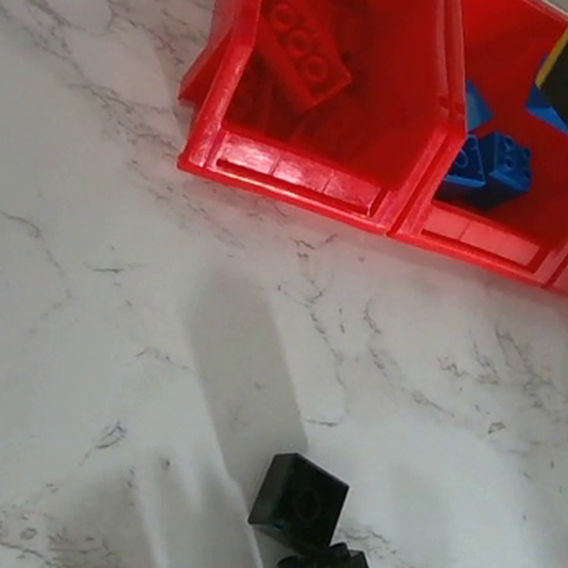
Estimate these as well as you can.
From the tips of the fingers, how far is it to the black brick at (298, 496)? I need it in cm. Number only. 20.4
